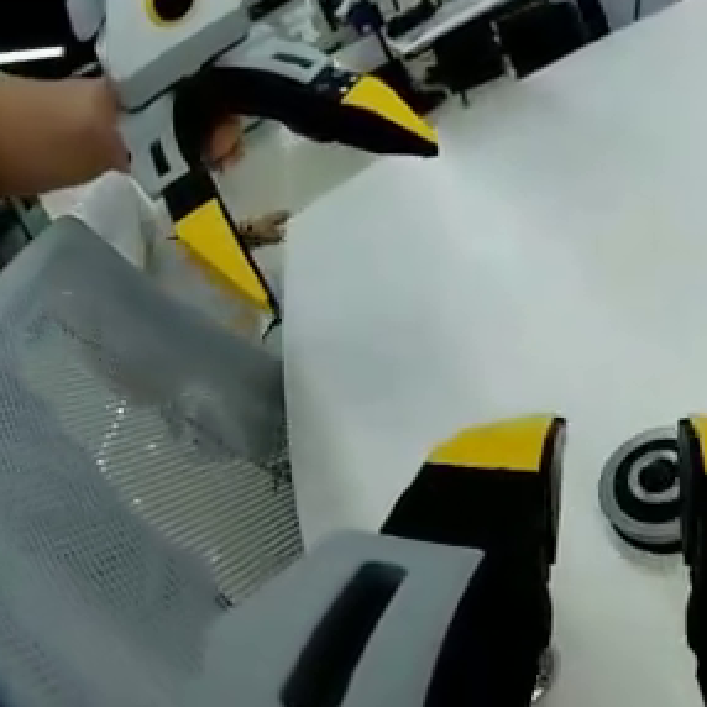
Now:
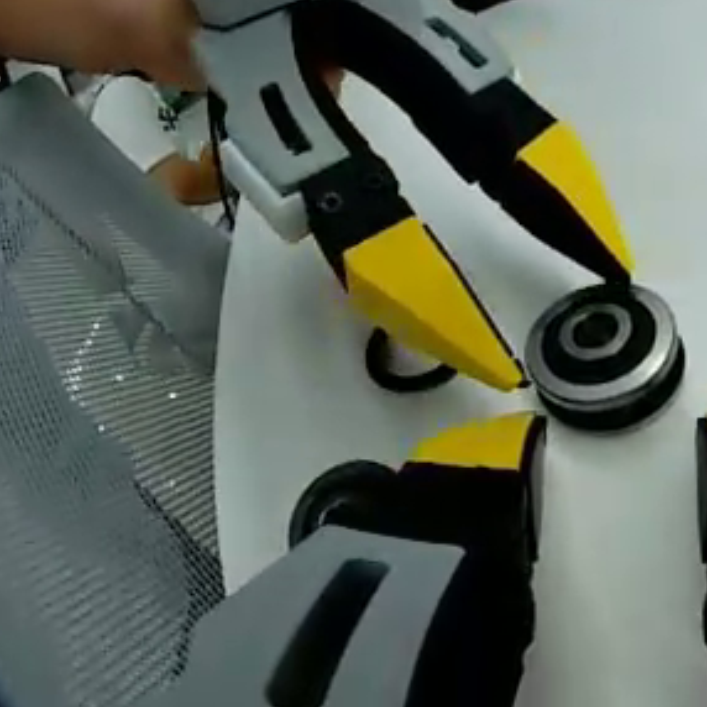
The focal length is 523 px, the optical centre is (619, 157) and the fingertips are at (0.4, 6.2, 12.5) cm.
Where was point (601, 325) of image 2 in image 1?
[662, 471]
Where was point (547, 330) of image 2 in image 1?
[618, 473]
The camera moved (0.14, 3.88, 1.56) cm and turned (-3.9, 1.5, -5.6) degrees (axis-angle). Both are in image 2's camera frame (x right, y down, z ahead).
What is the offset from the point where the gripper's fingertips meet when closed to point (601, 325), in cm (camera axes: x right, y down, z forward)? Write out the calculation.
In image 1: (662, 471)
Lens distortion: too large to triangulate
Depth by eye ≈ 13.6 cm
Right of the camera = (x − centre x) × depth / focal length = (601 − 619) × 13.6 / 523 = -0.5 cm
Down from the camera = (y − centre y) × depth / focal length = (325 − 157) × 13.6 / 523 = 4.4 cm
Offset = (right, down, depth) − fingertips = (-0.5, 4.4, 13.6) − (0.4, 6.2, 12.5) = (-0.9, -1.8, 1.1) cm
Would the fingertips close on that exact spot? maybe
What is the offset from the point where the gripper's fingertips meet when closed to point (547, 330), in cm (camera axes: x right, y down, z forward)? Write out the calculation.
In image 1: (618, 473)
Lens distortion: too large to triangulate
Depth by eye ≈ 13.7 cm
Right of the camera ≈ -2.0 cm
Down from the camera ≈ 4.7 cm
Offset = (right, down, depth) − fingertips = (-2.0, 4.7, 13.7) − (0.4, 6.2, 12.5) = (-2.4, -1.5, 1.2) cm
Would the fingertips close on that exact spot? maybe
